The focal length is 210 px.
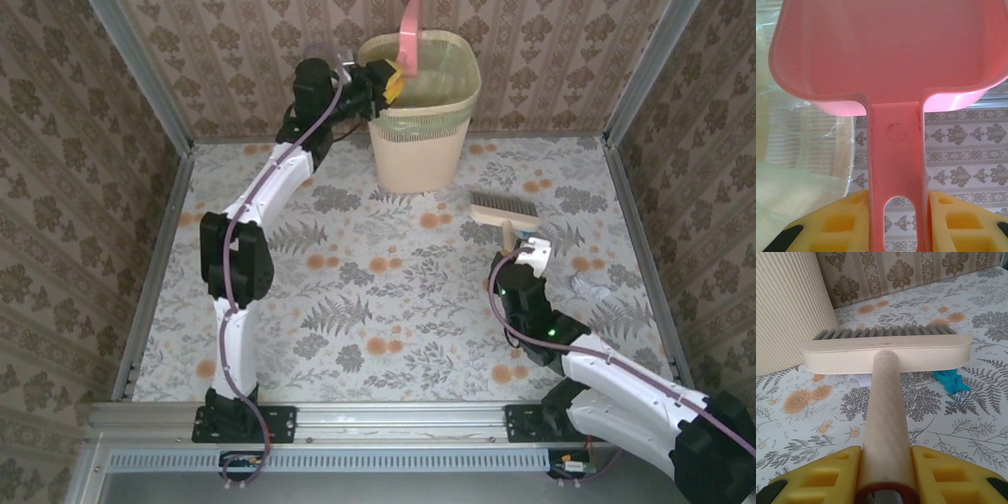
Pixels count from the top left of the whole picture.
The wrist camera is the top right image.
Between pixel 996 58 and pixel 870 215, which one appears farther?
pixel 996 58

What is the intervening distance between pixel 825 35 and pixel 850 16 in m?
0.022

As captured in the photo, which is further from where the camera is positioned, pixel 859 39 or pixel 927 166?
pixel 927 166

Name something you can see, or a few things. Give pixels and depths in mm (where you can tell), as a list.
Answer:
- clear bag (757, 105)
- pink dustpan (894, 52): 135 mm

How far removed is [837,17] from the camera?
0.144m

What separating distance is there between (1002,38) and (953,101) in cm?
5.6

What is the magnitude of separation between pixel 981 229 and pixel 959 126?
675mm

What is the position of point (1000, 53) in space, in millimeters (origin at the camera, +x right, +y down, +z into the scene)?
(70, -43, 115)

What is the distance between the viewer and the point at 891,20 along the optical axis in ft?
0.454

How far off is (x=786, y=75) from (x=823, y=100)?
0.037 m

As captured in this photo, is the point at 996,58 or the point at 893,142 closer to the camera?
the point at 893,142

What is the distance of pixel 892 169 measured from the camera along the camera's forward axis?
8.8cm

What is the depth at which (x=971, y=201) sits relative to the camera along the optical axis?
2.138 feet

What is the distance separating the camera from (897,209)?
26.33 inches

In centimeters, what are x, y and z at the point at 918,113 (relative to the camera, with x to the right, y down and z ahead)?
(1.7, -0.6, 9.1)

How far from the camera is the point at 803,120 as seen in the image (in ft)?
0.820

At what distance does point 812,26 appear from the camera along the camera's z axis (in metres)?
0.144

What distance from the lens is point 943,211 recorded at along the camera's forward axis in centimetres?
7.0
